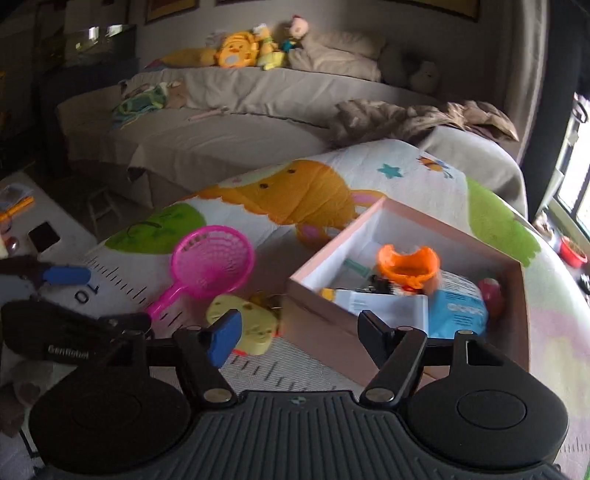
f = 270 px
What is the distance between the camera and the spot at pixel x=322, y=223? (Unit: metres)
Around 0.390 m
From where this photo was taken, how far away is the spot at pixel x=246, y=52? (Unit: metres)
Around 1.321 m
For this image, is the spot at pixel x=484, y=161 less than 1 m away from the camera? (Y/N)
Y
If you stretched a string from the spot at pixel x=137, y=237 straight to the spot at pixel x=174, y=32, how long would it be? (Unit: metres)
Around 2.199 m
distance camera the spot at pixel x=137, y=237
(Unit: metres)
Around 0.311 m
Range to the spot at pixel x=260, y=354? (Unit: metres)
Around 0.206 m
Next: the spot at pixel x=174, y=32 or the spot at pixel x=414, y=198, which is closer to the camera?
The spot at pixel x=414, y=198
